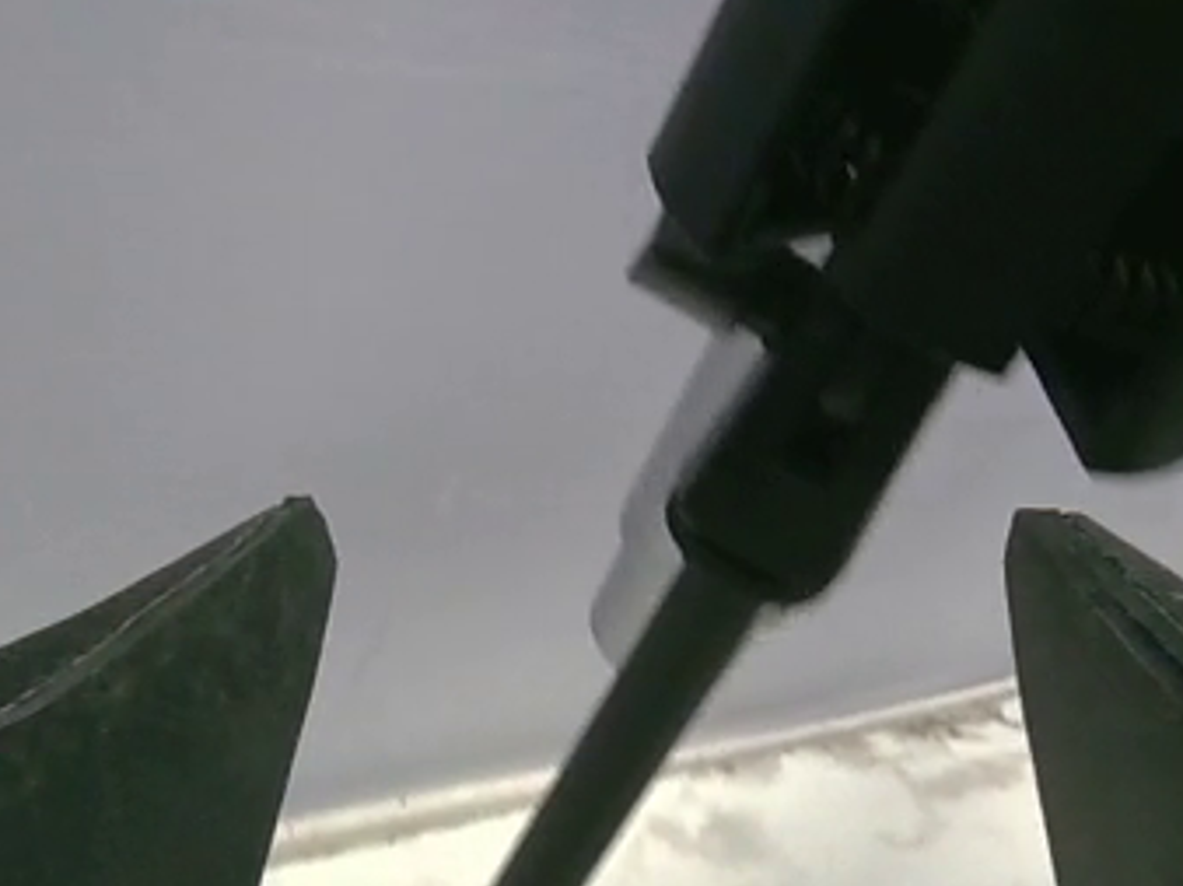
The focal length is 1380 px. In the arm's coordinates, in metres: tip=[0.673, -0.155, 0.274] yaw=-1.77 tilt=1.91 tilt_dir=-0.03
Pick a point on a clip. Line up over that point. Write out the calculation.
Clip: pixel (1062, 117)
Spot straight below the gripper: (675, 550)
Error right in the image ≈ 0.003 m
Error up in the image ≈ -0.028 m, ignoring height (the point only appears above the landing spot because of the viewpoint)
Image right, in the arm's axes = (cos(yaw), sin(yaw)) = (cos(-1.77), sin(-1.77)) = (-0.198, -0.980)
Image up, in the arm's axes = (-sin(yaw), cos(yaw)) = (0.980, -0.198)
Move = error right × image right + error up × image up = 0.003 × (-0.198, -0.980) + (-0.028) × (0.980, -0.198) = (-0.028, 0.003) m
Goal = tip + move = (0.673, -0.155) + (-0.028, 0.003) = (0.645, -0.152) m
Distance to move = √((-0.028)² + 0.003²) = 0.028 m
Lined up before the move (within 0.02 m)? 0.028 ≥ 0.02, so no
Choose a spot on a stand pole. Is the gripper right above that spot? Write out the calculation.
Stand pole: pixel (621, 754)
Spot straight below the gripper: (675, 550)
Error right in the image ≈ 0.008 m, ignoring height (the point only appears left of the landing spot because of the viewpoint)
Error up in the image ≈ 0.006 m, ignoring height (the point only appears below the landing spot because of the viewpoint)
Image right, in the arm's axes = (cos(yaw), sin(yaw)) = (cos(-1.77), sin(-1.77)) = (-0.198, -0.980)
Image up, in the arm's axes = (-sin(yaw), cos(yaw)) = (0.980, -0.198)
Move = error right × image right + error up × image up = 0.008 × (-0.198, -0.980) + 0.006 × (0.980, -0.198) = (0.004, -0.009) m
Goal = tip + move = (0.673, -0.155) + (0.004, -0.009) = (0.677, -0.164) m
Distance to move = √(0.004² + (-0.009)²) = 0.010 m
Lined up (within 0.02 m)? 0.010 < 0.02, so yes
